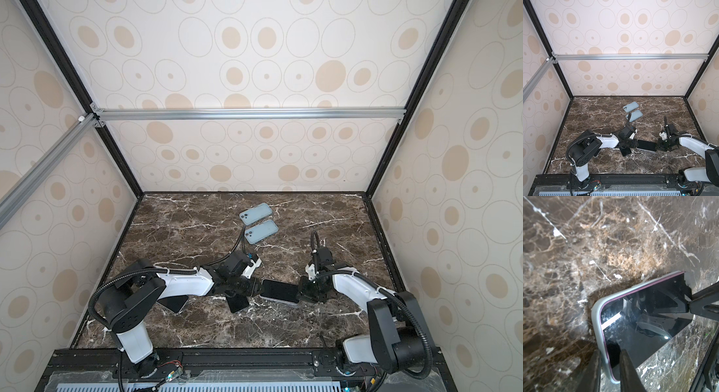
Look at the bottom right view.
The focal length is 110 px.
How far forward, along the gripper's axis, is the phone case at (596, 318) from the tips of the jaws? 0.008 m
